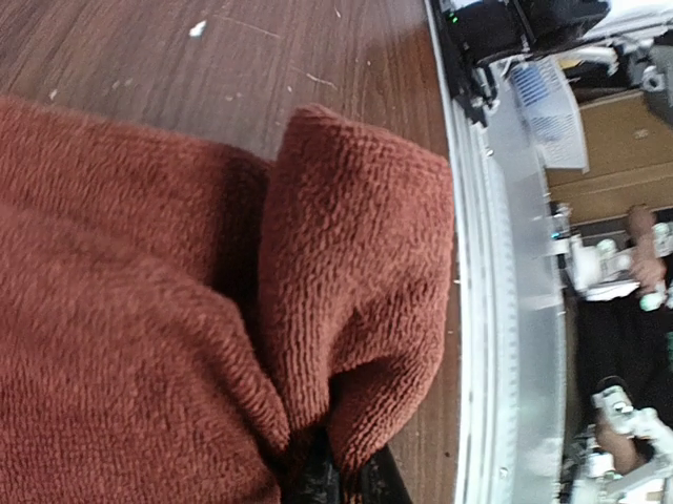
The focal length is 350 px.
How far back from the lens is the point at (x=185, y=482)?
Close to 6 cm.
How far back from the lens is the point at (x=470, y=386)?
Close to 20 cm.
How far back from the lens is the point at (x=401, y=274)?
Close to 7 cm.
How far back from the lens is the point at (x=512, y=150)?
Close to 43 cm.
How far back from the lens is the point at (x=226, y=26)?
Close to 10 cm.
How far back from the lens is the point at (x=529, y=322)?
Close to 35 cm.
